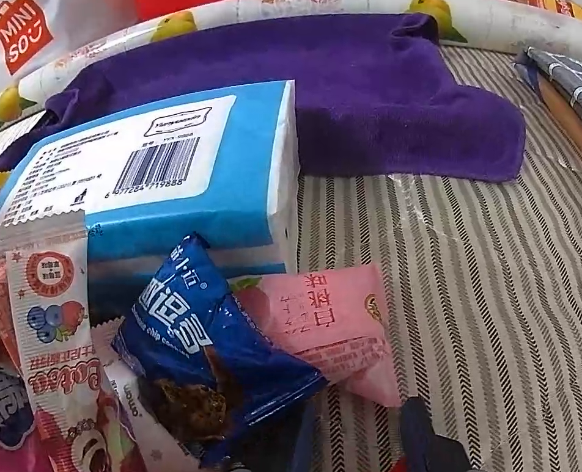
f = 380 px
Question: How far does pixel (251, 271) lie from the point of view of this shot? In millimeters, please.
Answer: ~130 millimeters

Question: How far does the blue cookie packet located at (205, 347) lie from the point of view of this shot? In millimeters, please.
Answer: ~102 millimeters

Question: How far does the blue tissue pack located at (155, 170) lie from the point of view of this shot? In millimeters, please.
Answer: ~128 millimeters

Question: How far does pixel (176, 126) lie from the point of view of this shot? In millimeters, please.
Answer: ~146 millimeters

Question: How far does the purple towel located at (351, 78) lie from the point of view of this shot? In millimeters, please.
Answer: ~279 millimeters

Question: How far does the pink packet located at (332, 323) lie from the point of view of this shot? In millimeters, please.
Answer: ~118 millimeters

